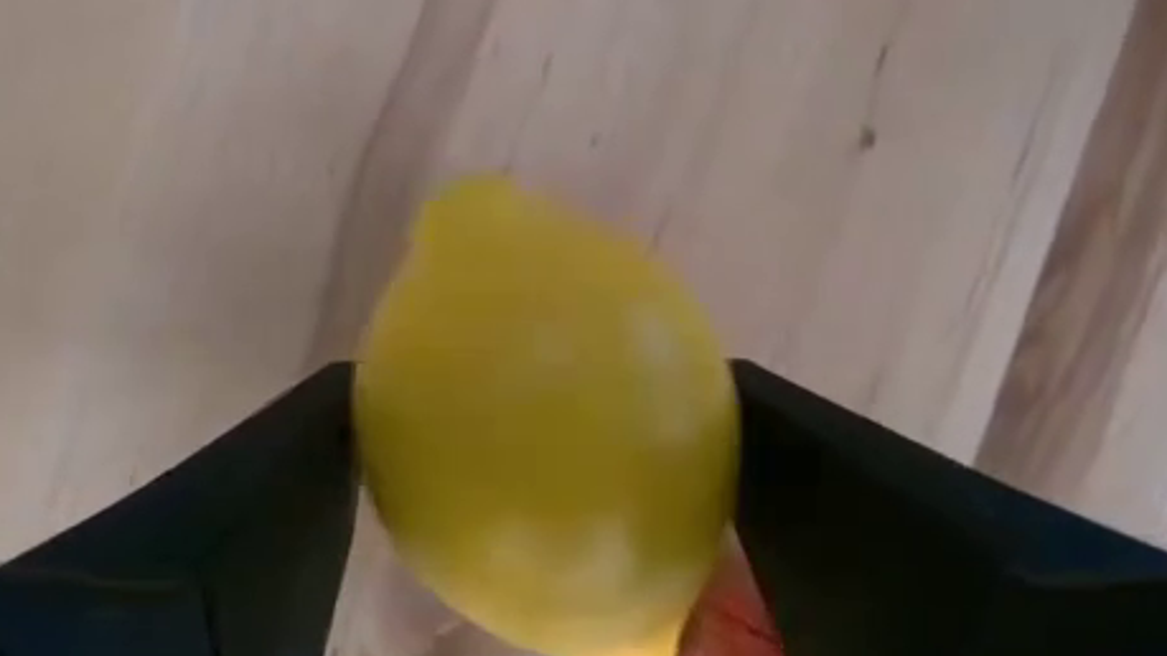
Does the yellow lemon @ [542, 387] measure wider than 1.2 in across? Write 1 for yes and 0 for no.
1
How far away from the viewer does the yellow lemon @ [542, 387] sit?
roughly 8.4 cm
